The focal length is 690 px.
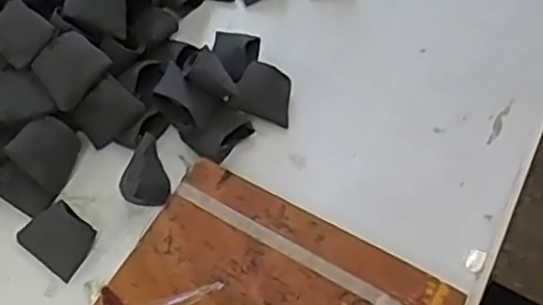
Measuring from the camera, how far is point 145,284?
391mm

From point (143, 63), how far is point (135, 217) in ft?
0.332

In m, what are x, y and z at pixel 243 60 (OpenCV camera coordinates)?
(-0.019, -0.063, 0.471)

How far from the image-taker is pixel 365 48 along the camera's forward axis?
0.512m

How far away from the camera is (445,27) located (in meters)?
0.528

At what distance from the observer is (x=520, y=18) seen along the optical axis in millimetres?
543

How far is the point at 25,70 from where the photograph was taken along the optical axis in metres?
0.419

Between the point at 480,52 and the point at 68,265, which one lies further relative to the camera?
the point at 480,52

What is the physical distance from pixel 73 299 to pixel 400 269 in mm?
189

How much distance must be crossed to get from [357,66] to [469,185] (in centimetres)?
11.5

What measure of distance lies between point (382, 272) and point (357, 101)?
0.132m

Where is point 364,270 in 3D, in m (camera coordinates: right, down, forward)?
(0.053, 0.068, 0.405)

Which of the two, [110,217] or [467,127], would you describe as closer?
[110,217]

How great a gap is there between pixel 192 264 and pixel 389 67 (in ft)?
0.681

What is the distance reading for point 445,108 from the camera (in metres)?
0.483

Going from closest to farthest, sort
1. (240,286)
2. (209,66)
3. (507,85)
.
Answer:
1. (240,286)
2. (209,66)
3. (507,85)

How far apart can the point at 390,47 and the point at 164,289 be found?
24.6 centimetres

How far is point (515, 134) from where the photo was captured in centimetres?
47.3

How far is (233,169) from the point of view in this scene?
0.447 metres

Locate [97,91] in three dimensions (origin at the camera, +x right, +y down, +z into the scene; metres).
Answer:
(-0.110, -0.038, 0.429)

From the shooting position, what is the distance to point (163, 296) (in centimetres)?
38.8

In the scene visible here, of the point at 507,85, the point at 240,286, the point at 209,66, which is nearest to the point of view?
the point at 240,286

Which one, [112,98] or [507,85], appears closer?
[112,98]
